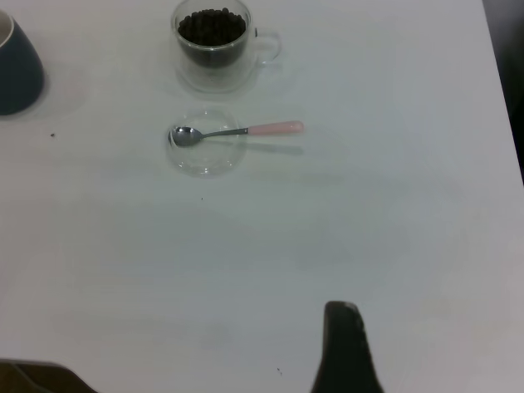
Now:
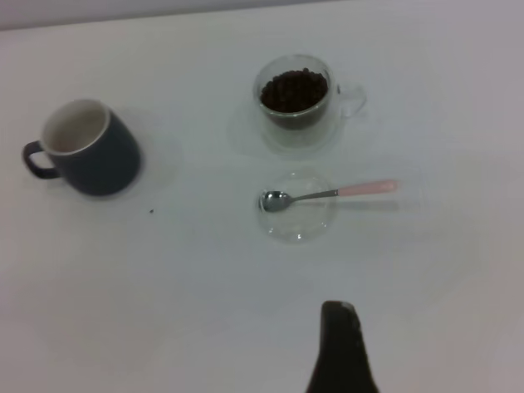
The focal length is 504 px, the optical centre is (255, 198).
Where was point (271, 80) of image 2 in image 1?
[190, 15]
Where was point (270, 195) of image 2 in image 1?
[180, 130]
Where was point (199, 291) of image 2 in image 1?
[99, 216]
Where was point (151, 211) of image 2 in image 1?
[52, 135]
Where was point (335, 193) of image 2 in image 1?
[245, 131]
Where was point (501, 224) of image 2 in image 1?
[391, 172]
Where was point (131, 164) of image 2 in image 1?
[33, 84]
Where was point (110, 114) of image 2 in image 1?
[15, 23]
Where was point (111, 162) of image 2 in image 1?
[12, 76]
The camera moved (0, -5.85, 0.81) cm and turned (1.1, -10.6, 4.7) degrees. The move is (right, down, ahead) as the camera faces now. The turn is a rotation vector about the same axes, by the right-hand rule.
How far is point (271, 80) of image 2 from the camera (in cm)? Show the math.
Match in image 1: (190, 15)
Lens distortion: small
With the camera's turn undone = (190, 15) rotated by (-1.1, 10.6, -4.7) degrees = (270, 30)
Disparity in y = 30 - 80 = -50 px
Pixels from centre = 30 - 198 = -168 px
Depth = (focal length * move down - pixels from centre * move ahead) / disparity = (504 * (-5.85) - (-168) * 0.81) / (-50) = (-2948.4 - (-136.08)) / (-50) = -2812.32 / (-50) = 56.2 cm
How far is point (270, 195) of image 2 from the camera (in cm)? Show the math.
Match in image 1: (180, 130)
Lens distortion: small
With the camera's turn undone = (180, 130) rotated by (-1.1, 10.6, -4.7) degrees = (269, 143)
Disparity in y = 143 - 195 = -52 px
Pixels from centre = 143 - 198 = -55 px
Depth = (focal length * move down - pixels from centre * move ahead) / disparity = (504 * (-5.85) - (-55) * 0.81) / (-52) = (-2948.4 - (-44.55)) / (-52) = -2903.85 / (-52) = 55.8 cm
